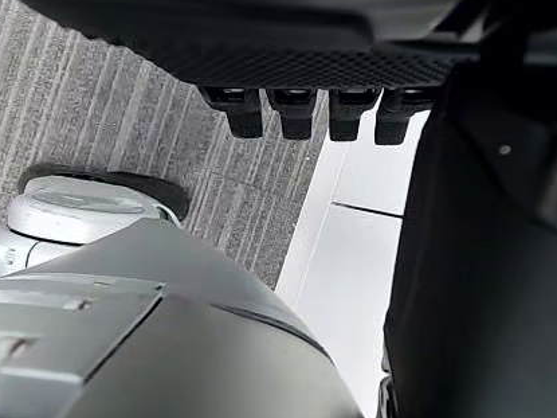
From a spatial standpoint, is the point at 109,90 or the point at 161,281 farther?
the point at 109,90

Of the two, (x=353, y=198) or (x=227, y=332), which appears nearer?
(x=227, y=332)

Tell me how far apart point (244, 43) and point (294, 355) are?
0.051 meters

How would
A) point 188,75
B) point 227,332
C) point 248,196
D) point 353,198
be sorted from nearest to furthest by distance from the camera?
1. point 227,332
2. point 188,75
3. point 353,198
4. point 248,196

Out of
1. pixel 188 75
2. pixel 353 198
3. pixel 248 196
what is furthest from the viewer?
pixel 248 196

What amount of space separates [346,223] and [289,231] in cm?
14.8

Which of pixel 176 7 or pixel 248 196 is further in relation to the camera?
pixel 248 196

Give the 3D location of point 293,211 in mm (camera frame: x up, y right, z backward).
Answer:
(-3, 25, -619)

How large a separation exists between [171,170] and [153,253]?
1.599 ft

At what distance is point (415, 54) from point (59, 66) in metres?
0.550

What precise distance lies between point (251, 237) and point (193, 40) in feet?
1.791

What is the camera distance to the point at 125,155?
54.2cm

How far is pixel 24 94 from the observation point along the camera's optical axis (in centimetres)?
50.5

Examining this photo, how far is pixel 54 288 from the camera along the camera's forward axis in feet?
0.224

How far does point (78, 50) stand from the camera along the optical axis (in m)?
0.514

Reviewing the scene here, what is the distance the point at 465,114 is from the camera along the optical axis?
0.039 metres

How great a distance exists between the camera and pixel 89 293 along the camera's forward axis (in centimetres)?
6.8

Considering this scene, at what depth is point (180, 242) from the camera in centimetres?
10.0

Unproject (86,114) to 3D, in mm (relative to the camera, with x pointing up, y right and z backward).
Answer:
(117, -233, -525)

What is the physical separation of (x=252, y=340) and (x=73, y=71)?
0.543 metres

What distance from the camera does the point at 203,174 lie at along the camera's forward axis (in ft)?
1.875

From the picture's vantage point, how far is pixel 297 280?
57.3 cm

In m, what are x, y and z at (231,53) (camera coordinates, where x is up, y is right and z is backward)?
(0.028, -0.008, -0.073)
